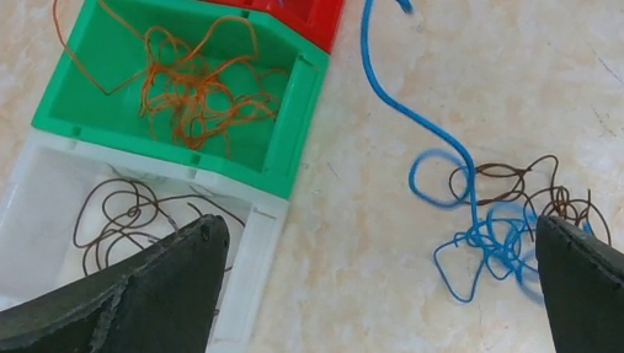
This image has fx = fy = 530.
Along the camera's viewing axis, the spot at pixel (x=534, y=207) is 0.399m out.
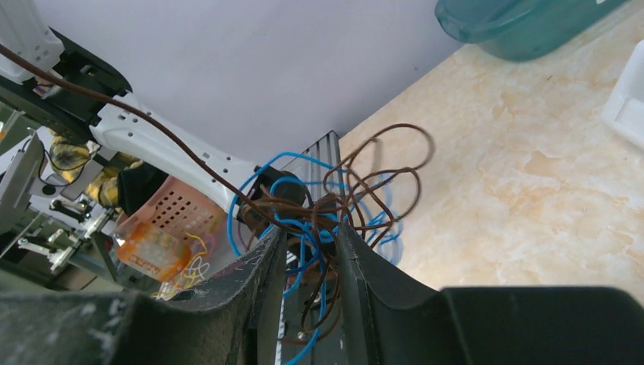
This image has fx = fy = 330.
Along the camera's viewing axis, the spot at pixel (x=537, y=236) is 0.294m out.
